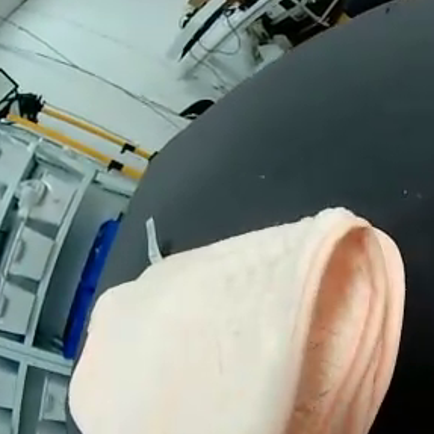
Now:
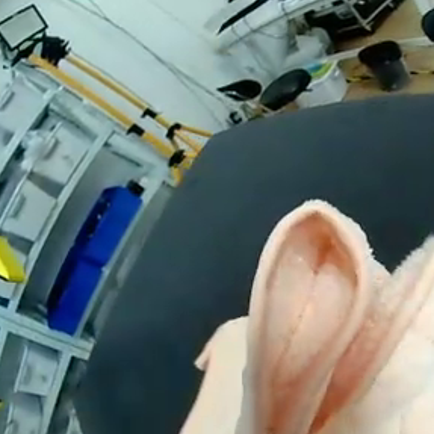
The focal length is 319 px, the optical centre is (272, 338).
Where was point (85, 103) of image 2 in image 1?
[65, 149]
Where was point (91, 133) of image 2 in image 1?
[78, 175]
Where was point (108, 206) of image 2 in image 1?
[102, 238]
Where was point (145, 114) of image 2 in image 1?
[125, 149]
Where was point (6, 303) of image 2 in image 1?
[22, 339]
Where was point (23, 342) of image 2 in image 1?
[43, 374]
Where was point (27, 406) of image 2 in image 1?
[53, 433]
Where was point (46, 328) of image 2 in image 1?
[62, 359]
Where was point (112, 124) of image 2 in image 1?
[93, 164]
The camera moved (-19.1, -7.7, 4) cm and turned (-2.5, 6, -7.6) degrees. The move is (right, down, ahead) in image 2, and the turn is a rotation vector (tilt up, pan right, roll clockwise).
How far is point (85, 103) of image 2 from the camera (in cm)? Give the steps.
In image 1: (65, 149)
Lens distortion: too large to triangulate
Depth ≈ 111.7 cm
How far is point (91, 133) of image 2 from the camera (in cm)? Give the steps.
In image 1: (78, 175)
Lens distortion: too large to triangulate
Depth ≈ 123.7 cm
